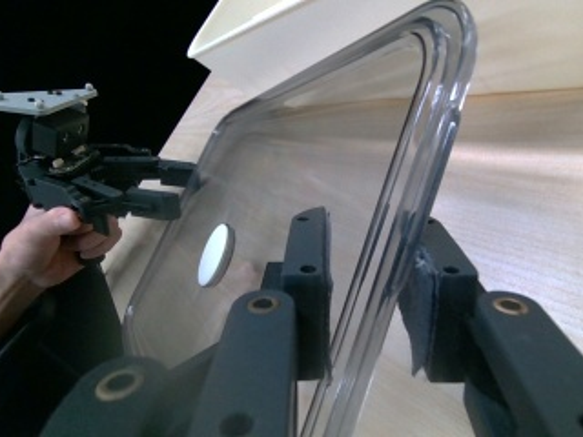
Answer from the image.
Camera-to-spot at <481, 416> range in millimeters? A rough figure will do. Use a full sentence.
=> The distance from the camera to the spot at <481, 416> is 66mm.
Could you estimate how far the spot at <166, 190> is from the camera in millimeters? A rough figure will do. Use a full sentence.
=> The distance from the camera to the spot at <166, 190> is 452mm.
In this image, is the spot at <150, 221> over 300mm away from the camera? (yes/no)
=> yes
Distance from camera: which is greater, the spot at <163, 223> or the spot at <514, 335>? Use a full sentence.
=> Depth comparison of the spot at <163, 223> and the spot at <514, 335>: the farther is the spot at <163, 223>.
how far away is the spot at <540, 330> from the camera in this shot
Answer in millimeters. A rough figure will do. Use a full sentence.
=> The estimated depth of the spot at <540, 330> from the camera is 60mm.
